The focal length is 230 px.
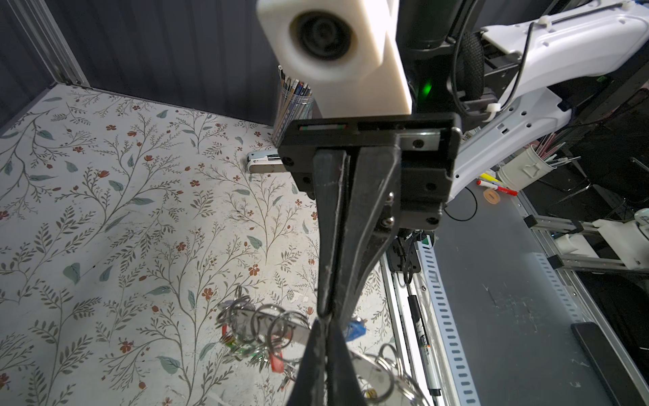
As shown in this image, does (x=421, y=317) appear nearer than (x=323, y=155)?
No

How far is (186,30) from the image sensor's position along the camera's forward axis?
1.578 ft

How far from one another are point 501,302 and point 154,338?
650 millimetres

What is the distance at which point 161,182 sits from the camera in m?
0.438

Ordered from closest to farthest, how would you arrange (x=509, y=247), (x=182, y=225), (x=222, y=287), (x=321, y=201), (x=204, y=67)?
(x=321, y=201), (x=222, y=287), (x=182, y=225), (x=204, y=67), (x=509, y=247)

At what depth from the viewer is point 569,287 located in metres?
0.585

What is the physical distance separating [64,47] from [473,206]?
105.2 cm

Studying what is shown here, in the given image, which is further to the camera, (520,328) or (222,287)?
(520,328)

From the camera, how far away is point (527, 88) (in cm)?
23.8

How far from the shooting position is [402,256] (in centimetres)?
48.5

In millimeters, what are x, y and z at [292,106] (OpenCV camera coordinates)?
(-68, -190, 478)

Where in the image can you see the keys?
(356, 328)

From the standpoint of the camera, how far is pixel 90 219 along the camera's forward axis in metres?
0.370

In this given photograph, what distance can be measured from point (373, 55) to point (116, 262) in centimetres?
44.9

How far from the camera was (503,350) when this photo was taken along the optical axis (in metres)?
0.443

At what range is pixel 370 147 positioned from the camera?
117mm

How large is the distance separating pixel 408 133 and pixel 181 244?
405mm

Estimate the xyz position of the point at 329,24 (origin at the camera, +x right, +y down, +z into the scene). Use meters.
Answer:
(0.002, -0.055, 0.075)
